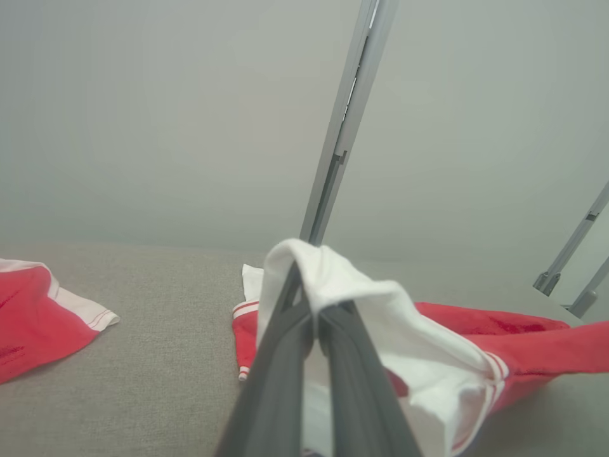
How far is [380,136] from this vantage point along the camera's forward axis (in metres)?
0.722

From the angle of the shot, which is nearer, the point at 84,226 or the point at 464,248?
the point at 84,226

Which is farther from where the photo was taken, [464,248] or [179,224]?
[464,248]

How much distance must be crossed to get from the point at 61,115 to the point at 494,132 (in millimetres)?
946

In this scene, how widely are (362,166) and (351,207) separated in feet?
0.366

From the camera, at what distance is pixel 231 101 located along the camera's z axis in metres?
0.601

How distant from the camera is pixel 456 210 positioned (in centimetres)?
88.0

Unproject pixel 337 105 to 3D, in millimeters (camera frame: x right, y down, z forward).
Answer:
(69, -262, 659)

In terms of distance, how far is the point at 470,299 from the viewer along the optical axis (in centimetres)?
51.6

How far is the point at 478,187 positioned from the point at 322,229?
1.509ft

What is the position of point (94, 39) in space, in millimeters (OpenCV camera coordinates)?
(-345, -310, 499)

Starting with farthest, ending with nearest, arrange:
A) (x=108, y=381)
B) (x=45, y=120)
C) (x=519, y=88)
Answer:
1. (x=519, y=88)
2. (x=45, y=120)
3. (x=108, y=381)

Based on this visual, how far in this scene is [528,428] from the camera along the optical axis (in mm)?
305

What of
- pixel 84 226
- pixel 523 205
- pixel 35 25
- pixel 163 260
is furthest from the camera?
pixel 523 205

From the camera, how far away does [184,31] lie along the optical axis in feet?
1.723

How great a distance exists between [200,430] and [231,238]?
1.772 feet

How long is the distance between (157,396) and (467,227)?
0.916 metres

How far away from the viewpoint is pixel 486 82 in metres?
0.706

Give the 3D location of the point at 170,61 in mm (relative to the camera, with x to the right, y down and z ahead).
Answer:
(-236, -293, 542)

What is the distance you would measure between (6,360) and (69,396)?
0.176 ft

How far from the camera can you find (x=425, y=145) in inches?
29.78

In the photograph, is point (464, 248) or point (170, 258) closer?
point (170, 258)

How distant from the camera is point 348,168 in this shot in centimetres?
74.5
